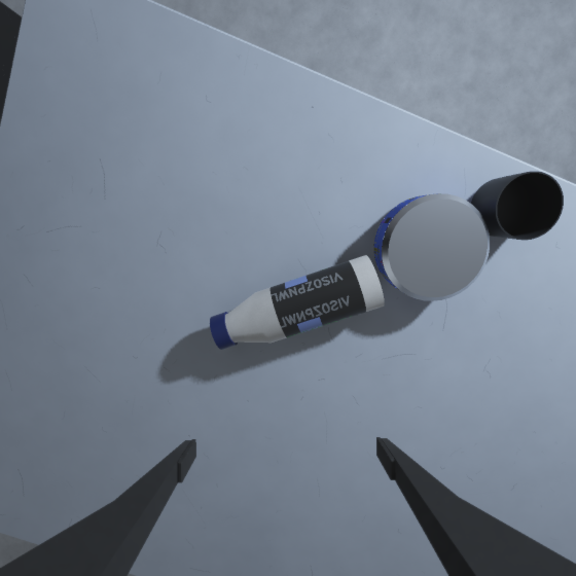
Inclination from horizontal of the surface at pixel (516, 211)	0°
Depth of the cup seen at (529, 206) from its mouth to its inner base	3.5 centimetres
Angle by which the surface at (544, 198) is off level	89°
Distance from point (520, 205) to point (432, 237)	9.4 centimetres
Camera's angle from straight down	12°
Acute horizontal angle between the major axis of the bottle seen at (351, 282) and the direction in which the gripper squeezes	19°
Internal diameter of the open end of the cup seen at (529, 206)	4.8 centimetres
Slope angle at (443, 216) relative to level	0°
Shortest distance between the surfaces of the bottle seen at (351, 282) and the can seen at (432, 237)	0.9 centimetres
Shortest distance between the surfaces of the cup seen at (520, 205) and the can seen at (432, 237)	0.4 centimetres
